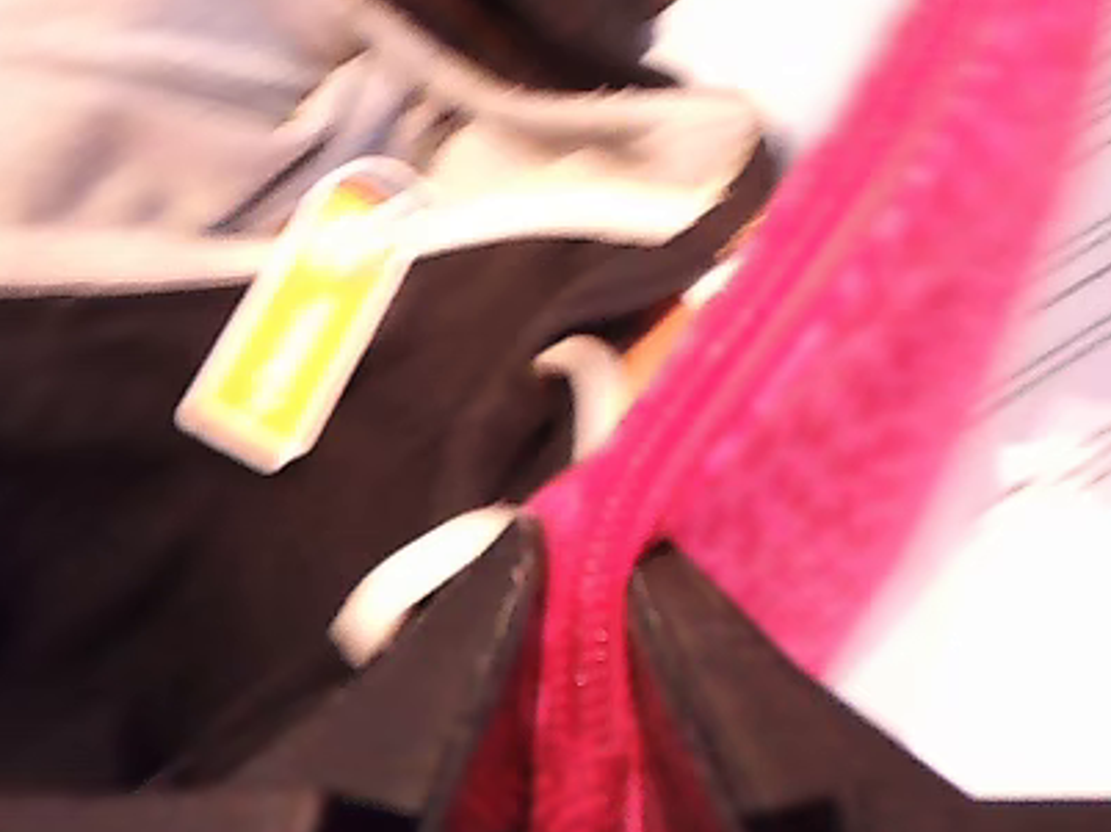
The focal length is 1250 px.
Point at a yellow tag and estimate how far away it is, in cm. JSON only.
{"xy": [269, 388], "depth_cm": 38.0}
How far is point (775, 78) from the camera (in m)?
0.424
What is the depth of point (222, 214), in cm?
38.9
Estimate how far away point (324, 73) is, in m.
0.416
